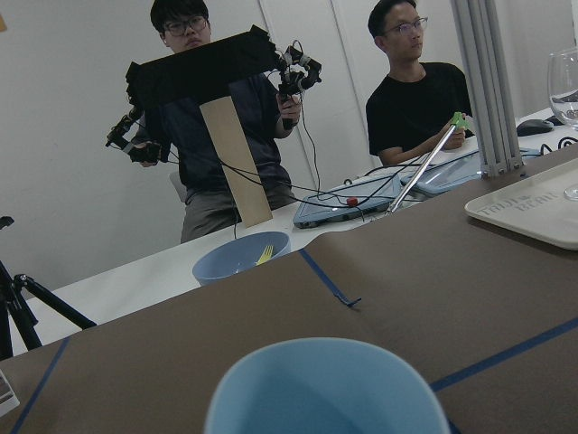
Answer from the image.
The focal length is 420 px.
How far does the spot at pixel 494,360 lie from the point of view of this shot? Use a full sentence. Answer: Relative to the camera, the spot at pixel 494,360 sits at a depth of 35 cm.
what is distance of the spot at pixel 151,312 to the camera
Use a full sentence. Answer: The distance from the camera to the spot at pixel 151,312 is 66 cm.
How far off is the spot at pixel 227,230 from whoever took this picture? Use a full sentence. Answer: The camera sees the spot at pixel 227,230 at a depth of 135 cm.
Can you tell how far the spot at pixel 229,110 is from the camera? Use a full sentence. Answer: In this image, the depth of the spot at pixel 229,110 is roughly 123 cm.
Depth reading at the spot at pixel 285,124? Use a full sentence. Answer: Judging by eye, the spot at pixel 285,124 is 151 cm from the camera.
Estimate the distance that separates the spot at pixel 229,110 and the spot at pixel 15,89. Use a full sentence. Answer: The estimated distance from the spot at pixel 15,89 to the spot at pixel 229,110 is 166 cm.
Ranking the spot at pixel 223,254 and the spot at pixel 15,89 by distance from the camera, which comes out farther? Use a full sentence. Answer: When the spot at pixel 223,254 and the spot at pixel 15,89 are compared by camera distance, the farther is the spot at pixel 15,89.
